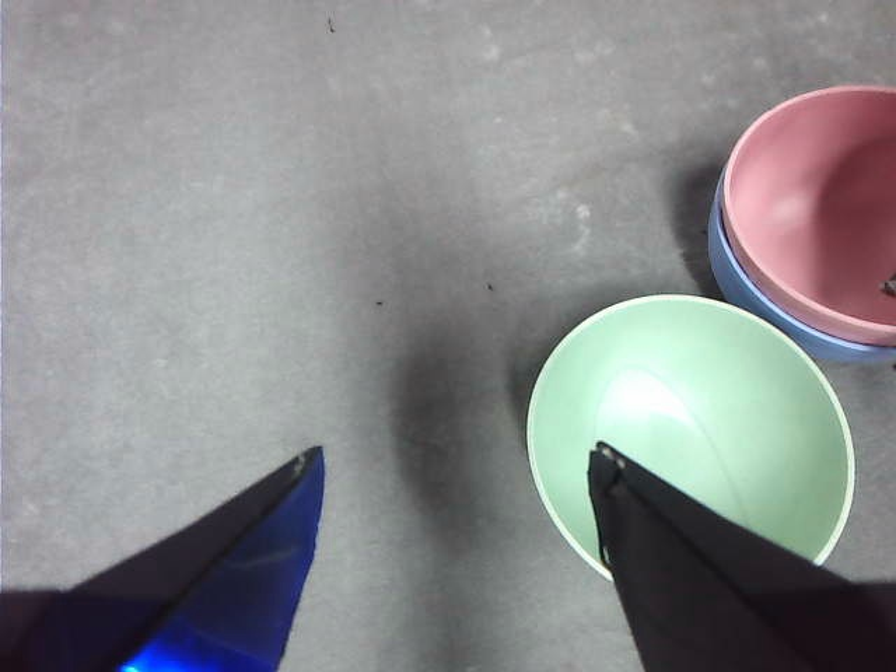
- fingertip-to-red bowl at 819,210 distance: 374 mm
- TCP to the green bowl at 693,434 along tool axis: 206 mm
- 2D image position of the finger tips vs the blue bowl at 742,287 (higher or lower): lower
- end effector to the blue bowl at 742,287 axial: 216 mm
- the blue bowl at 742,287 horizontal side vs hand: right
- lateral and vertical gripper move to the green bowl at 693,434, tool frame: 134 mm to the right, then 108 mm down
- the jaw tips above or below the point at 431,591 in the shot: above
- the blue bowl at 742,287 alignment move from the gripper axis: 153 mm to the right, then 24 mm down
